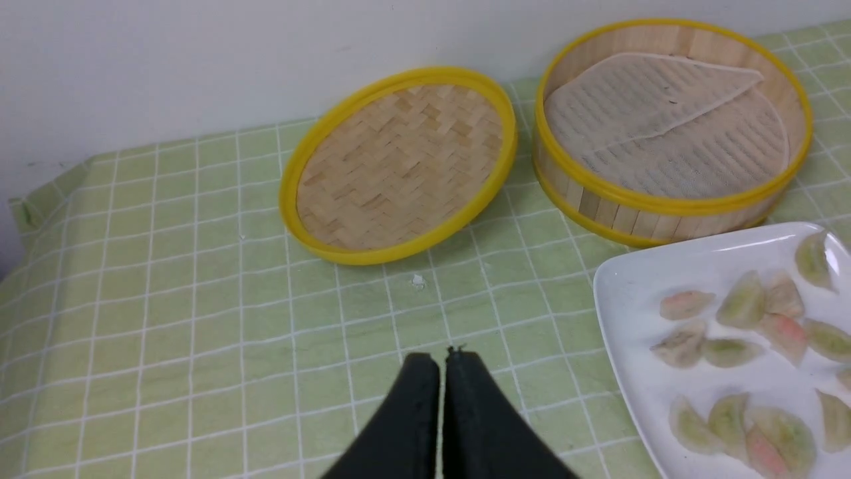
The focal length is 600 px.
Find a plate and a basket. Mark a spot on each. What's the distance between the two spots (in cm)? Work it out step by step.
Plate: pixel (701, 263), depth ~ 55.9 cm
Basket: pixel (642, 220), depth ~ 55.4 cm
Difference across the image ~ 6.9 cm
Depth difference = 55.9 - 55.4 = 0.5 cm
Straight-line distance = sqrt(difference across the image**2 + depth difference**2) = sqrt(6.9**2 + 0.5**2) = 6.9 cm
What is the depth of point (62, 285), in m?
0.620
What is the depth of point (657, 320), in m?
0.534
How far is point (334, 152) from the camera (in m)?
0.682
